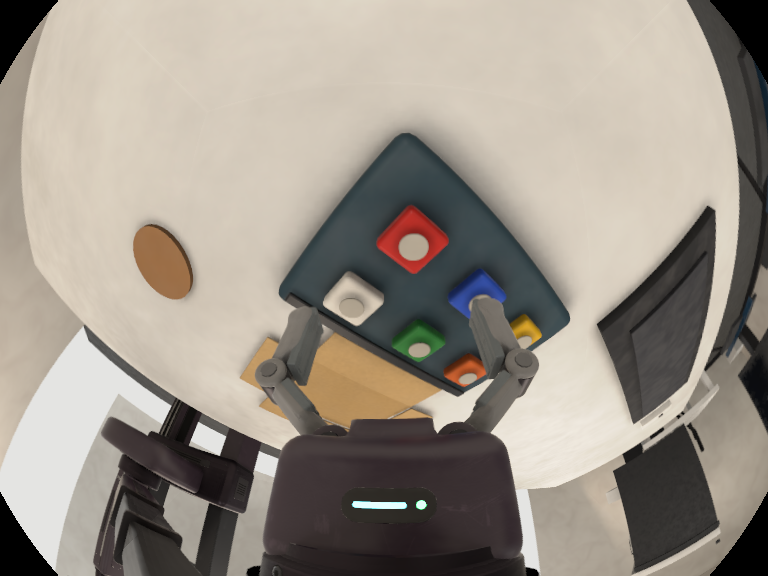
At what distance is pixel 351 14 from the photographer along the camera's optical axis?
10.9 cm

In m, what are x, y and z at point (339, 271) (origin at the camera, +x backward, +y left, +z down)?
(-0.206, 0.035, -0.013)

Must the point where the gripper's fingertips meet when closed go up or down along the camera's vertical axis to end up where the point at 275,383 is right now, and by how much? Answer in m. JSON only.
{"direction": "down", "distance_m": 0.021}

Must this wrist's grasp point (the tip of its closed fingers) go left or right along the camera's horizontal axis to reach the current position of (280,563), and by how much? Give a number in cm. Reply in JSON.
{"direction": "left", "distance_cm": 2.4}

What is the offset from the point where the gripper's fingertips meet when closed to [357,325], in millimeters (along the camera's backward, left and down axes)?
(-102, 28, 20)

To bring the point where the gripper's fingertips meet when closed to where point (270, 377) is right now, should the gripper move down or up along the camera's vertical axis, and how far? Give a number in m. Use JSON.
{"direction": "down", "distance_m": 0.020}

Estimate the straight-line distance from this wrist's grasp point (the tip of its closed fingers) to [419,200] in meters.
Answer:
0.091

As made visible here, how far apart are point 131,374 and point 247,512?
3.225 metres

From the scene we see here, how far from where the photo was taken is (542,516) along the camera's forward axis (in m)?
3.407

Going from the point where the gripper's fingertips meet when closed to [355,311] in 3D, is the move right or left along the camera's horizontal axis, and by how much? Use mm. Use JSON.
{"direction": "left", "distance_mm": 27}

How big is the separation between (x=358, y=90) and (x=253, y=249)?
0.163m

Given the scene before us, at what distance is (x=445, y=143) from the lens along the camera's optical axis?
0.166m

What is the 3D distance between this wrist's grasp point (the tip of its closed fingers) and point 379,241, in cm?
7.3

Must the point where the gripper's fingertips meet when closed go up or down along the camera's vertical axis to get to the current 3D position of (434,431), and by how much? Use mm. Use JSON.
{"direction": "down", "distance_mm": 23}

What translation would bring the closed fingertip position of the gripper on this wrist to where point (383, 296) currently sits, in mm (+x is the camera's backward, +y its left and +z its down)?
(-91, 5, -6)

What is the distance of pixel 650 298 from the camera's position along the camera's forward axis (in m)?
0.219

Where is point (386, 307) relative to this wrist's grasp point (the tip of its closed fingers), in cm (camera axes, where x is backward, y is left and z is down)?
(-10.7, 0.3, 0.4)

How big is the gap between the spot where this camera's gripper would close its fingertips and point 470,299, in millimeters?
104

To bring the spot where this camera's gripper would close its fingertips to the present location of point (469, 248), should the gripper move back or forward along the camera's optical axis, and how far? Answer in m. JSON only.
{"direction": "forward", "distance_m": 0.071}

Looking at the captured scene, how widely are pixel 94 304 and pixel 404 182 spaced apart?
0.600 m
